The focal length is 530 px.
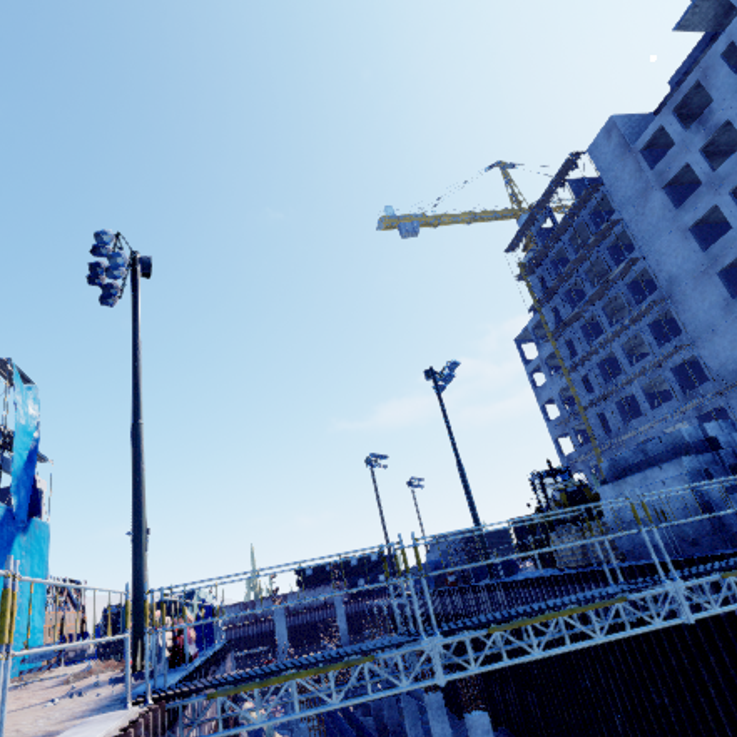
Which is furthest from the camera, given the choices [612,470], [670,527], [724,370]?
[724,370]

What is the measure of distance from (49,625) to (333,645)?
87.5 feet

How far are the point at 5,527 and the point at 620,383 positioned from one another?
46.4 meters

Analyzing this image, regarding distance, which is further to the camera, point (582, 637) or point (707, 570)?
point (582, 637)

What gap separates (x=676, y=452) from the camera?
16.0 m

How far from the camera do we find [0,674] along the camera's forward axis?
364 centimetres

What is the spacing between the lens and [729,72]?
3533 centimetres

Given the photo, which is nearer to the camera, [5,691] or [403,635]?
[5,691]

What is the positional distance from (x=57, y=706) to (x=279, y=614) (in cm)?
3362

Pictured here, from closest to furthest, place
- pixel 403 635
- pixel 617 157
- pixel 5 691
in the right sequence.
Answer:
pixel 5 691
pixel 403 635
pixel 617 157

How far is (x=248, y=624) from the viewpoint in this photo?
67.3 meters

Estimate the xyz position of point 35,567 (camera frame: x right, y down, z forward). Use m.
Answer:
(-19.39, 11.25, 31.28)

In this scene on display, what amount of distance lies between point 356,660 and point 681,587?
5215 millimetres

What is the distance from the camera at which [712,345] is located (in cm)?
4128

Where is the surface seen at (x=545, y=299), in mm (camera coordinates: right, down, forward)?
(18948, -7980, 59132)

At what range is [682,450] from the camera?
620 inches

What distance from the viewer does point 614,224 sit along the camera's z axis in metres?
47.3

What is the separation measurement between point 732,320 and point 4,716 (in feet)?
149

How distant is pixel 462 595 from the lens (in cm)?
3076

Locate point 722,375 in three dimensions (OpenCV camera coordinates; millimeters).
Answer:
(25309, 0, 41064)

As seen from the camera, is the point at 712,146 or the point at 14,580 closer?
the point at 14,580

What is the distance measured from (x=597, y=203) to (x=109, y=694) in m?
49.0

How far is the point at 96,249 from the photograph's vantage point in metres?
15.4
